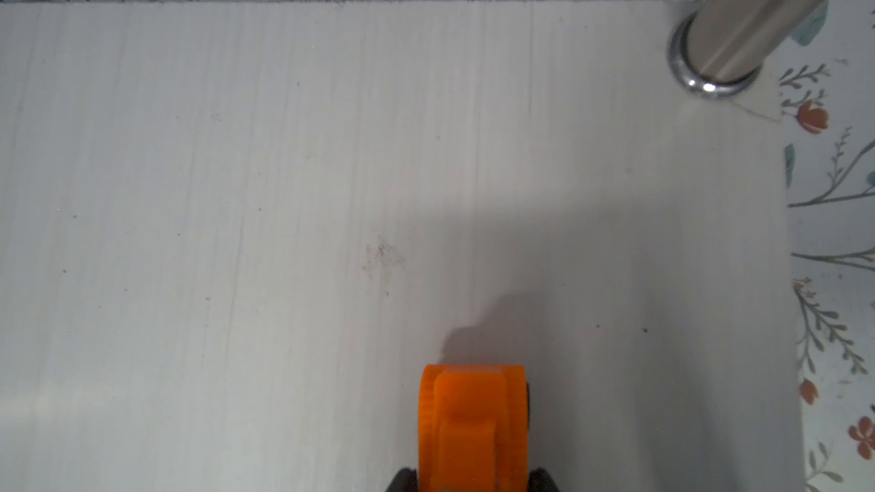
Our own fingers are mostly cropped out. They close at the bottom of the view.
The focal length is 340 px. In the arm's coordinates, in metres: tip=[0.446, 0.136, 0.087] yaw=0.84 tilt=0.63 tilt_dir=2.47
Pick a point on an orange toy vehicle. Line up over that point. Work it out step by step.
Orange toy vehicle: pixel (474, 444)
Spot straight below the gripper: (469, 488)
Error right in the picture ~ 0.003 m
Error up in the picture ~ 0.016 m
Picture right, in the arm's axes = (cos(yaw), sin(yaw)) = (cos(0.84), sin(0.84)) = (0.667, 0.745)
Picture up, in the arm's axes = (-sin(yaw), cos(yaw)) = (-0.745, 0.667)
Move = error right * picture right + error up * picture up = 0.003 * (0.667, 0.745) + 0.016 * (-0.745, 0.667) = (-0.010, 0.013) m
Target = tip + move = (0.446, 0.136) + (-0.010, 0.013) = (0.436, 0.149) m
Distance to move = sqrt((-0.010)**2 + 0.013**2) = 0.016 m
Lined up before the move (within 0.02 m)? 0.016 < 0.02, so yes
